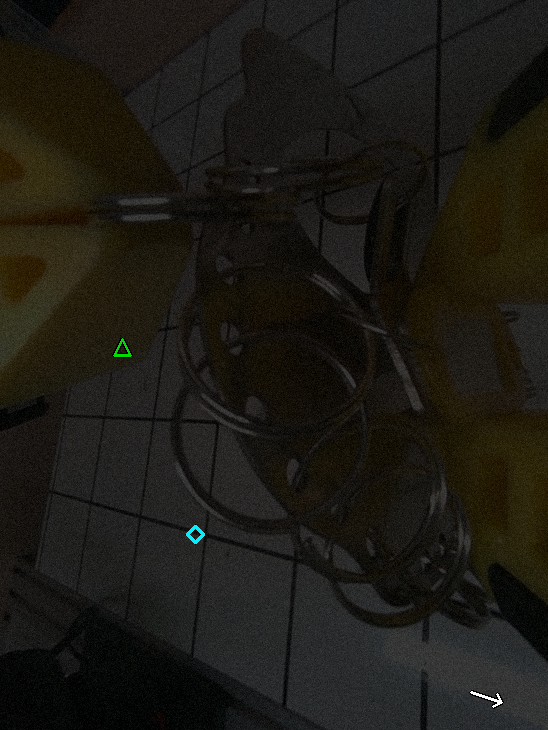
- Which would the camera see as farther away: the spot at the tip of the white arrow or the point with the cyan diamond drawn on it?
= point with the cyan diamond drawn on it
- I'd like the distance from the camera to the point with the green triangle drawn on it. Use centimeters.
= 7.3
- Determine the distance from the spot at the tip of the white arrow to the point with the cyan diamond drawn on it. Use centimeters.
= 25.7
